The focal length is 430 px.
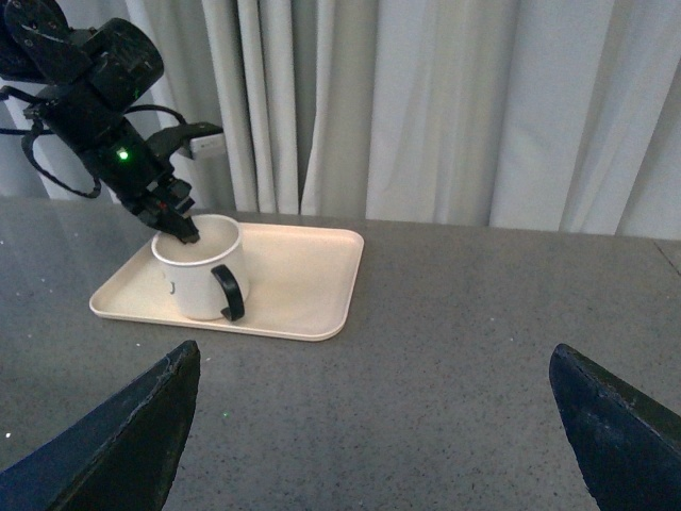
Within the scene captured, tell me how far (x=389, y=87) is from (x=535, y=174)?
232 millimetres

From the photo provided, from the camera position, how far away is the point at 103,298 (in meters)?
0.51

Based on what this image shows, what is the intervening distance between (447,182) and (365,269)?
18.6cm

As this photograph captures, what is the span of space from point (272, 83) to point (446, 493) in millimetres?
525

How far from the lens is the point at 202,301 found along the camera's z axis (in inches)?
18.05

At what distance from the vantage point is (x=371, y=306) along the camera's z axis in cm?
49.9

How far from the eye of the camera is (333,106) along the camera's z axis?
0.60 m

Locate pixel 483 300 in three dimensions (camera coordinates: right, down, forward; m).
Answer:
(0.170, 0.048, 0.503)

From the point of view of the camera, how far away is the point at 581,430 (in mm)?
88

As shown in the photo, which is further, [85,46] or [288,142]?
[288,142]

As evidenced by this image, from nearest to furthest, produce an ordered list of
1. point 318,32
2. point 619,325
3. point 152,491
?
point 152,491 → point 619,325 → point 318,32

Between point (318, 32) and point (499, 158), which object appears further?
point (499, 158)

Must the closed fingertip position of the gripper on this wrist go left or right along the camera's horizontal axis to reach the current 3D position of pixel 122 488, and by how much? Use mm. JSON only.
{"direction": "left", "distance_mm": 44}

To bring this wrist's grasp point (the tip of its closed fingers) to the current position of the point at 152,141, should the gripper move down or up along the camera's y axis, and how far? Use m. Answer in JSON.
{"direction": "up", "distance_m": 0.139}

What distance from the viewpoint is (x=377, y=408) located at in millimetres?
376

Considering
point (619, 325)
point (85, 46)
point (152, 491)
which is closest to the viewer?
point (152, 491)

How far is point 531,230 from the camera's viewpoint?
64.6 centimetres

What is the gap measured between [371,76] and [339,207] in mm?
209

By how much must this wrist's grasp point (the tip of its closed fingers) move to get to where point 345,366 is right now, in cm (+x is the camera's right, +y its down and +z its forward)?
(-0.4, 8.2, 31.8)

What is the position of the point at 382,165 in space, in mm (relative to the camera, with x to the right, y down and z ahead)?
(61, -139, 619)

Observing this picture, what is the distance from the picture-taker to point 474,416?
0.37m

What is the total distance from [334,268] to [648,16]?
1.480 ft

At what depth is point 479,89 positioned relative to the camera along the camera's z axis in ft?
1.82

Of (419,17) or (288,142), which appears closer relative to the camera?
(419,17)

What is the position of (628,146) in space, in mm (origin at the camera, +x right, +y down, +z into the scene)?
(366, -146, 535)

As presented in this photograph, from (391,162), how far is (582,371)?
549mm

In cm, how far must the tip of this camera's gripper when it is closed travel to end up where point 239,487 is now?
27.7
